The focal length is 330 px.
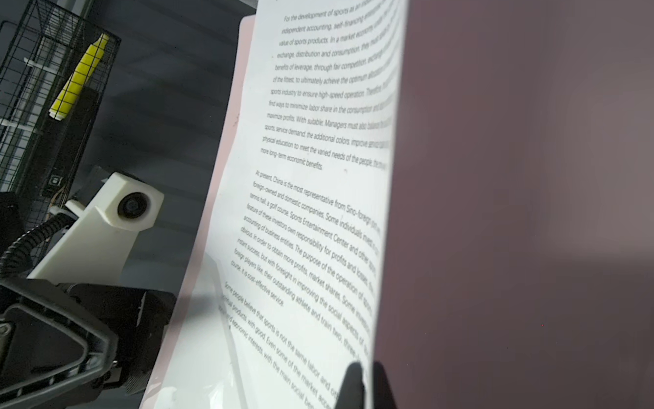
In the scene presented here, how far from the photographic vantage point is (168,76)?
0.625 metres

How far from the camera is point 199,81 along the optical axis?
640 millimetres

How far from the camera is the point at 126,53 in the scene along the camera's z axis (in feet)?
1.984

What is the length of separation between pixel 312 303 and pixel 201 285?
103 mm

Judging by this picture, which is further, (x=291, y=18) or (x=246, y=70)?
(x=246, y=70)

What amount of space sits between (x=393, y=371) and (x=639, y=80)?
147 mm

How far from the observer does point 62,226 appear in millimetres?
281

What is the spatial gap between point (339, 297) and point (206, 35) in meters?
0.659

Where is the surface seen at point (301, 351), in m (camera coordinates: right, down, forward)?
(-0.009, 0.054, 0.134)

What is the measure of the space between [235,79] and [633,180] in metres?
0.201

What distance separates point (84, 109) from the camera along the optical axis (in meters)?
0.458

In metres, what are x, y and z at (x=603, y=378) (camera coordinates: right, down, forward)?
(0.075, 0.044, 0.082)

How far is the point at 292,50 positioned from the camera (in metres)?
0.162

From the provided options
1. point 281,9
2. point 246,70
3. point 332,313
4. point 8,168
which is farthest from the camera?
point 8,168

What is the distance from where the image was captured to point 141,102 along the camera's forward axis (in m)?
0.612

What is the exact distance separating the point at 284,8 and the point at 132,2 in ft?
1.904

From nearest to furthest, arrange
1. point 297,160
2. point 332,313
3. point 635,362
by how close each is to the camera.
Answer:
point 635,362
point 332,313
point 297,160

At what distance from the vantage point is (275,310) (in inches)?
5.91

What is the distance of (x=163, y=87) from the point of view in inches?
24.48

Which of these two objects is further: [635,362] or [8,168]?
[8,168]

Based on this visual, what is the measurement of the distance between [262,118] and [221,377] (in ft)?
0.410

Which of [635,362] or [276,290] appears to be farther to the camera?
[276,290]

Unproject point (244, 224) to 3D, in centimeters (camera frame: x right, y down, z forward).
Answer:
(-4.2, 0.9, 18.2)
